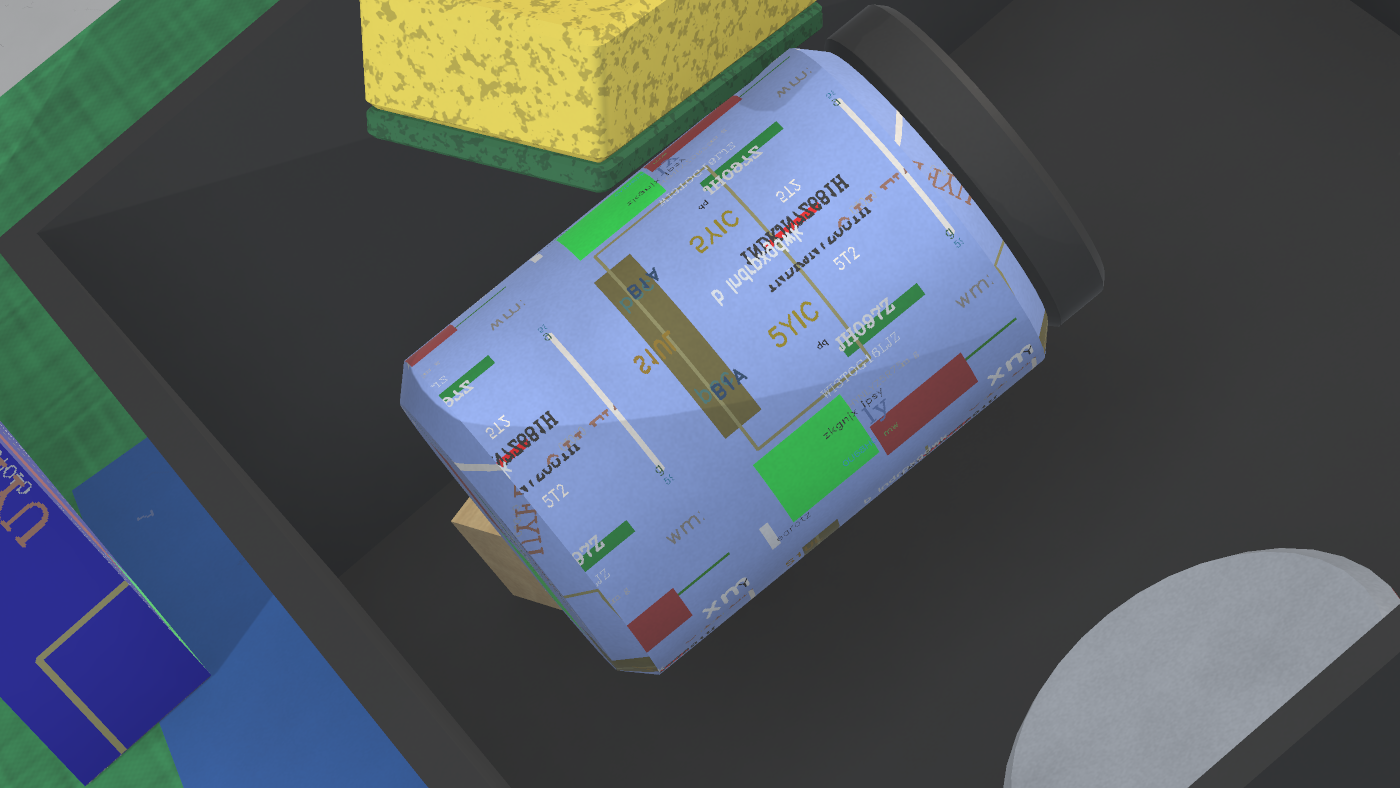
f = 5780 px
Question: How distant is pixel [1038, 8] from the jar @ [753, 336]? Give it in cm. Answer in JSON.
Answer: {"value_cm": 18.9}

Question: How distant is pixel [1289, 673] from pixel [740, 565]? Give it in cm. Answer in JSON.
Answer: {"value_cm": 13.3}

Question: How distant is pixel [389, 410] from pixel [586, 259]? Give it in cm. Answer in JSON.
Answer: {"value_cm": 14.0}

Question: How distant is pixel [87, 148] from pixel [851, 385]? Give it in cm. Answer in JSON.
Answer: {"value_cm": 38.3}

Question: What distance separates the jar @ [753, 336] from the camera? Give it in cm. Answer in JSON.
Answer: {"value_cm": 112.1}

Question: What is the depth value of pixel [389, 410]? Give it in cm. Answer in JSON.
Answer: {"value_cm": 126.5}

